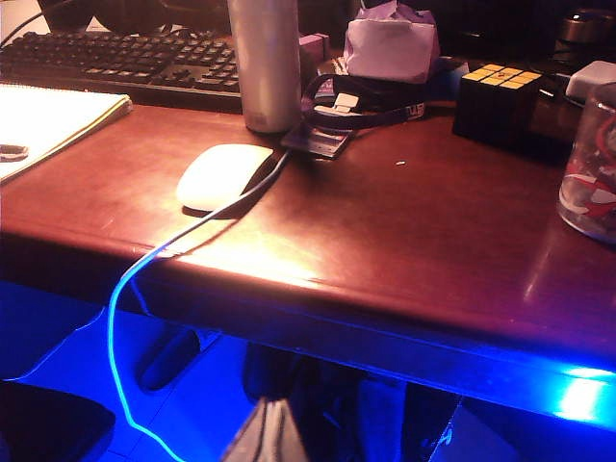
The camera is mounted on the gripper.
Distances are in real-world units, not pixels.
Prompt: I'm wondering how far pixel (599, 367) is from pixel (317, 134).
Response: about 32.0 centimetres

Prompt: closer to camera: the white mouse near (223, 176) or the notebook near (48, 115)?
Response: the white mouse

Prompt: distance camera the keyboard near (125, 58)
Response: about 61.0 centimetres

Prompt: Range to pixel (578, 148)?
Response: about 30.7 centimetres

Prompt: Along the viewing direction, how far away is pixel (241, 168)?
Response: about 38.4 centimetres

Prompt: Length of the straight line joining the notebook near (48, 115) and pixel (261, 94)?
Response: about 25.7 centimetres

